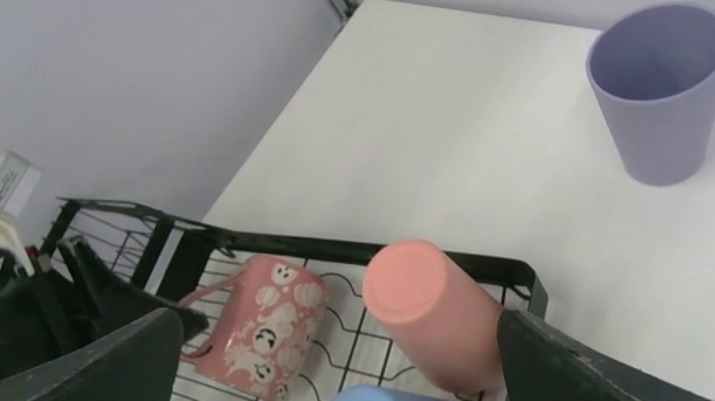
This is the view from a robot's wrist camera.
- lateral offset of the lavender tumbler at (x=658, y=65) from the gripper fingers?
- 23.9 centimetres right
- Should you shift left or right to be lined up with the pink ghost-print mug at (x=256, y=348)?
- left
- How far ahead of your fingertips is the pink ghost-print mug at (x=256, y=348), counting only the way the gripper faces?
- 14.2 centimetres
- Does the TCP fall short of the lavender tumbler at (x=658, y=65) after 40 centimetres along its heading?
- no
